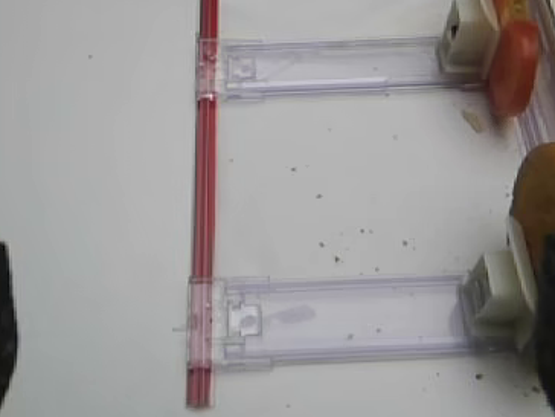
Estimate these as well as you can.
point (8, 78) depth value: 0.402 m
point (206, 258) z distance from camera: 0.353 m
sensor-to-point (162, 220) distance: 0.363 m
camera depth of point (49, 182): 0.373 m
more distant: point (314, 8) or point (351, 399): point (314, 8)
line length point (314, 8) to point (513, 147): 0.135 m
